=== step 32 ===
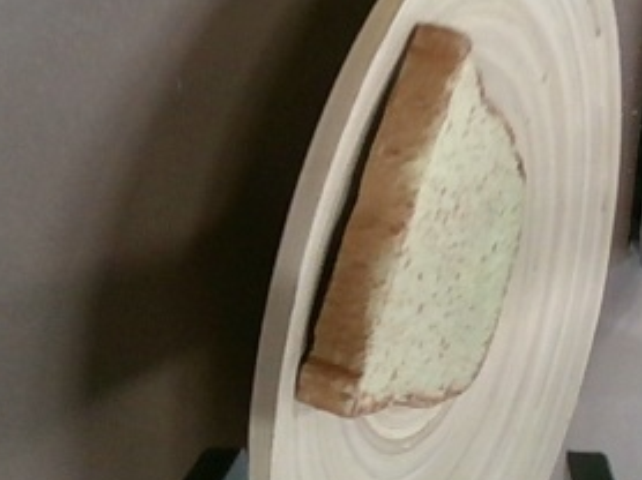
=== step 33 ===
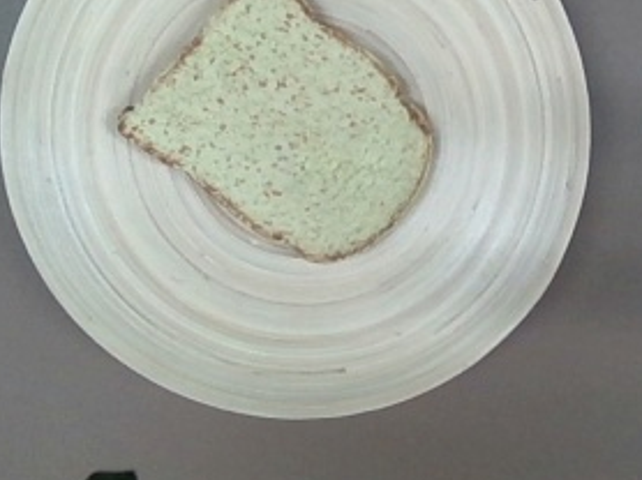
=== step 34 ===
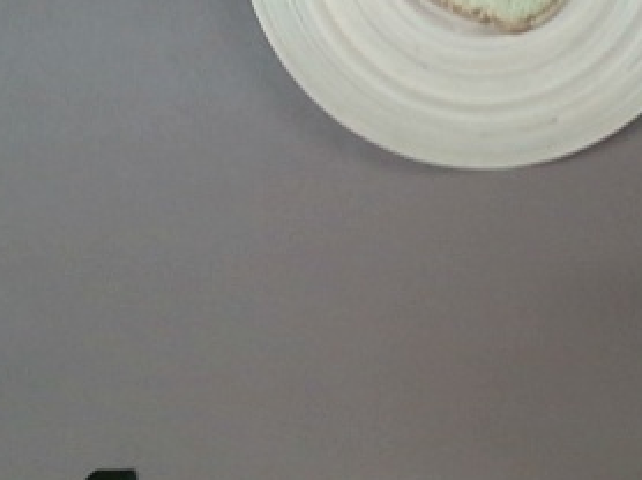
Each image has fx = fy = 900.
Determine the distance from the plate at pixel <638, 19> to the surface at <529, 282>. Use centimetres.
My estimate is 18.8cm.
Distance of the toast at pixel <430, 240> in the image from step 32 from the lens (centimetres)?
Its depth is about 28.1cm.
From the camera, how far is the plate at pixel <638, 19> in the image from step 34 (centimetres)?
Looks like 53.7cm.
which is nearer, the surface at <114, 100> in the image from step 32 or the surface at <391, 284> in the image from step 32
The surface at <114, 100> in the image from step 32 is closest.
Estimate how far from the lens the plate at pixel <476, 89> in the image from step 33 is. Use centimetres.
That's 48.6cm.
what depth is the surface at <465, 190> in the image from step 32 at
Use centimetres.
Close to 30.0cm.
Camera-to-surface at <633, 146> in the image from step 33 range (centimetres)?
Close to 50.7cm.
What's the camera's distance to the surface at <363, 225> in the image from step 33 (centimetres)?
Approximately 49.7cm.
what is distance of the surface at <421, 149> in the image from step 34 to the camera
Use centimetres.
Its depth is about 57.8cm.
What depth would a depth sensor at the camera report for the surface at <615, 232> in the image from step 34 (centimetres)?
Roughly 58.0cm from the viewpoint.
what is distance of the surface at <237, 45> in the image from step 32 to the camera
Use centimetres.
Roughly 25.5cm.
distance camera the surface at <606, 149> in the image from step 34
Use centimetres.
That's 57.3cm.
